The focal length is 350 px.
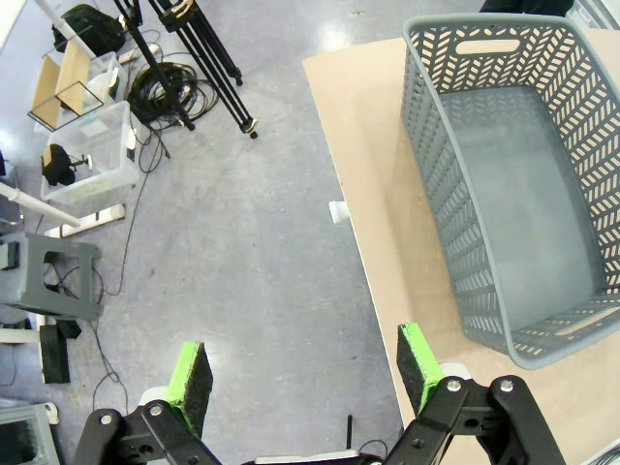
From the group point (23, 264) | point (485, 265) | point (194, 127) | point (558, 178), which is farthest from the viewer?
point (194, 127)

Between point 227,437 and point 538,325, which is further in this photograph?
point 227,437

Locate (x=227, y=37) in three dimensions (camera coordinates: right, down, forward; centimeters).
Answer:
(-41.9, -101.0, 154.9)

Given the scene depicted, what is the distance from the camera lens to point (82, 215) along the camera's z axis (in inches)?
56.38

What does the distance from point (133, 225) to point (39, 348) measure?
856mm

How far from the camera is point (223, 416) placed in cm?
115.8

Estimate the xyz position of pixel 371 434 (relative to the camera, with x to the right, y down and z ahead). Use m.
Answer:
(0.217, 0.697, 1.084)

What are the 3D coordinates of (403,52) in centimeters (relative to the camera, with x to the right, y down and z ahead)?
(12.1, -23.7, 40.0)

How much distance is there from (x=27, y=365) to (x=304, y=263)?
1.565m

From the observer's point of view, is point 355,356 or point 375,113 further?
point 355,356

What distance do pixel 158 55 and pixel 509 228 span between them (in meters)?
1.877

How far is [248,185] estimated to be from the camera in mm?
1340

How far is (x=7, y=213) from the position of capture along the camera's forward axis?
1.530m

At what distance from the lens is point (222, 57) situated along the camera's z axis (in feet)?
4.094

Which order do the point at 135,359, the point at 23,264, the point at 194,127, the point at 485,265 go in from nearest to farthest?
the point at 485,265, the point at 23,264, the point at 135,359, the point at 194,127

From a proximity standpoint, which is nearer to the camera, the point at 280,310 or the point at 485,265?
the point at 485,265

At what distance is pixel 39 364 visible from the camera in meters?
1.296

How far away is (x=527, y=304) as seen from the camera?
0.313 m

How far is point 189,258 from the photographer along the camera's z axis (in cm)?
130.5

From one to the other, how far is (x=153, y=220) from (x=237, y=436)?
92.5cm

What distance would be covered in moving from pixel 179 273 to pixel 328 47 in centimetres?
118.5

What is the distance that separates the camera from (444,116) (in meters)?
0.241

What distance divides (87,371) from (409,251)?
5.041 ft
